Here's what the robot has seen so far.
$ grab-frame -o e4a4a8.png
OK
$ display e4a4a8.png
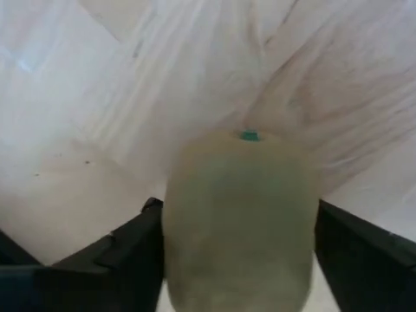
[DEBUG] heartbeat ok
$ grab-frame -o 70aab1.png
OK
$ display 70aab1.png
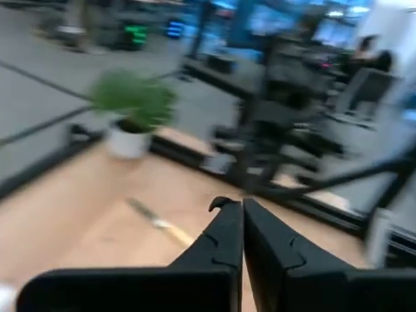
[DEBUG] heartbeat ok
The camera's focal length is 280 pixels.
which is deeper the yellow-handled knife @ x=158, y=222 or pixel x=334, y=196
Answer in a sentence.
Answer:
Of the yellow-handled knife @ x=158, y=222 and pixel x=334, y=196, the one farther from the camera is pixel x=334, y=196.
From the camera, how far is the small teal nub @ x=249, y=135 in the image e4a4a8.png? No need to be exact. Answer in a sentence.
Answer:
The camera sees the small teal nub @ x=249, y=135 in the image e4a4a8.png at a depth of 0.08 metres.
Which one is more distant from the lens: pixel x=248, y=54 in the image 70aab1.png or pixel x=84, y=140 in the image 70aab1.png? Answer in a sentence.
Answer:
Out of pixel x=248, y=54 in the image 70aab1.png and pixel x=84, y=140 in the image 70aab1.png, the one further from the camera is pixel x=248, y=54 in the image 70aab1.png.
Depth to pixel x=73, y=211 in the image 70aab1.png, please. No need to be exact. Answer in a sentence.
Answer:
The camera is separated from pixel x=73, y=211 in the image 70aab1.png by 0.53 metres.
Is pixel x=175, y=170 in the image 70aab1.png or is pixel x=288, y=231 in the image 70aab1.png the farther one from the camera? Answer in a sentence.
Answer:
Of the pair pixel x=175, y=170 in the image 70aab1.png and pixel x=288, y=231 in the image 70aab1.png, the one farther out is pixel x=175, y=170 in the image 70aab1.png.
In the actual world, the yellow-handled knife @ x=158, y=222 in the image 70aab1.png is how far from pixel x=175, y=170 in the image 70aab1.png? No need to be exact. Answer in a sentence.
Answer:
A string stretched from the yellow-handled knife @ x=158, y=222 in the image 70aab1.png to pixel x=175, y=170 in the image 70aab1.png would measure 0.20 metres.
